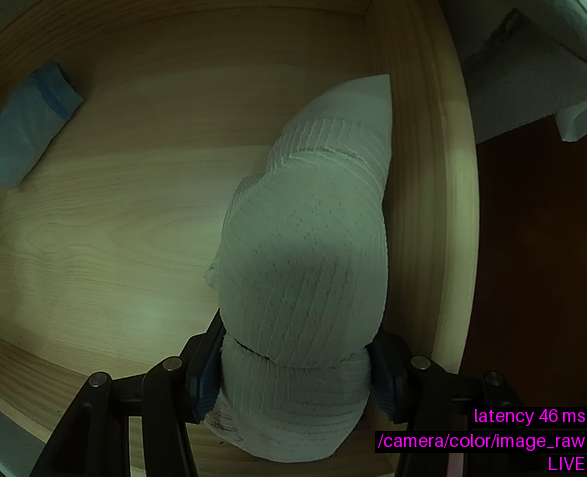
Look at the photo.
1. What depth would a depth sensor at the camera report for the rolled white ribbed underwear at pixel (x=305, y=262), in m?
It's roughly 0.074 m from the lens.
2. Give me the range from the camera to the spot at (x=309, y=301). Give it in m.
The depth is 0.075 m.
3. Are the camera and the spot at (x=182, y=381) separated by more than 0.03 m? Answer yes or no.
Yes.
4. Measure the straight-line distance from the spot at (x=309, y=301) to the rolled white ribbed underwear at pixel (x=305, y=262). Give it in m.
It's about 0.012 m.
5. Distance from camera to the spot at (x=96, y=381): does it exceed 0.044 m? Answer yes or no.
Yes.
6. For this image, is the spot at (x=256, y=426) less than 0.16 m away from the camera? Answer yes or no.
Yes.
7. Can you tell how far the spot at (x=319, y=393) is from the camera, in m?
I'd estimate 0.077 m.
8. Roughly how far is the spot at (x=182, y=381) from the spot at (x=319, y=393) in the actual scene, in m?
Best guess: 0.045 m.
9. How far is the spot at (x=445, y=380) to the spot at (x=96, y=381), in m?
Just about 0.112 m.
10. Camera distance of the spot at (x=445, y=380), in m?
Around 0.065 m.
